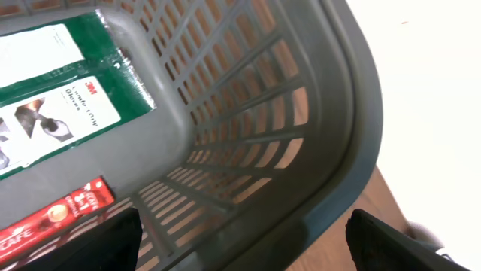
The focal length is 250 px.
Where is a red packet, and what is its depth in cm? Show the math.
Pixel: (91, 198)
Edge pixels: (44, 207), (57, 231)
Size in pixels = sqrt((57 - 44)^2 + (231 - 207)^2) = 27 px
Actual size ≈ 2.9 cm
Distance from the camera = focal length * actual size / size in pixels = 250 * 2.9 / 27 = 26.9 cm
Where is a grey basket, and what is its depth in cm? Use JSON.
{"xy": [237, 123], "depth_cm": 26.6}
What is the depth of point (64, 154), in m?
0.266
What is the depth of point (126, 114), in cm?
30.1
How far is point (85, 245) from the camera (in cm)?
6.5
